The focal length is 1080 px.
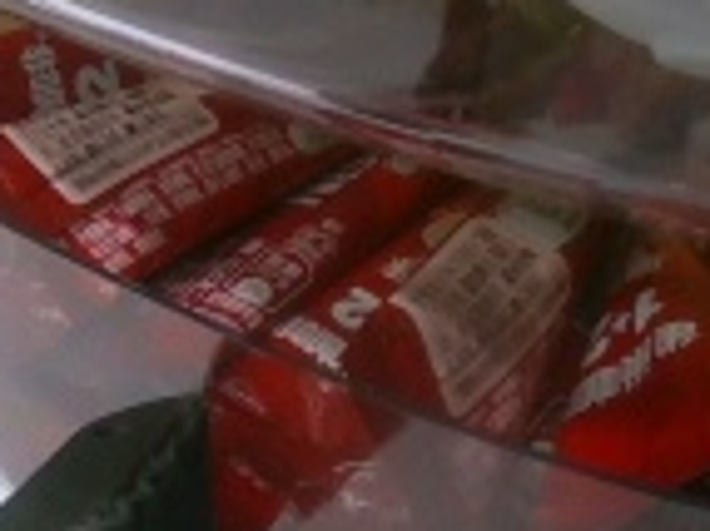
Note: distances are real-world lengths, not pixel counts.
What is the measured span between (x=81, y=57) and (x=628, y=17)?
0.091m

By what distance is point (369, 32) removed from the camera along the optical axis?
0.079 metres

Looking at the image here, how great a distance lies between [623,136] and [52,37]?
0.093 meters

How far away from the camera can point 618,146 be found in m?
0.074

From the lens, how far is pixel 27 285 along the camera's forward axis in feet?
0.359

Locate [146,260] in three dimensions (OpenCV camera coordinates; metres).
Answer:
(-0.020, 0.000, 0.108)

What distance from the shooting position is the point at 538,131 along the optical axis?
76mm

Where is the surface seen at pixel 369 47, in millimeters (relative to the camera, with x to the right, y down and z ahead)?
(1, -15, 79)

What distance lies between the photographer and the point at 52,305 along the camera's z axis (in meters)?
0.109

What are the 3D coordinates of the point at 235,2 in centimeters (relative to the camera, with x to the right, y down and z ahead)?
(-0.8, -1.9, 8.2)

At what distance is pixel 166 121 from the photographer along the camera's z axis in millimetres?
146

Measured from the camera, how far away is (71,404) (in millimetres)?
120

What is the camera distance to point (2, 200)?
0.389 feet

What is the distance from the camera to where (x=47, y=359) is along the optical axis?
0.117 metres
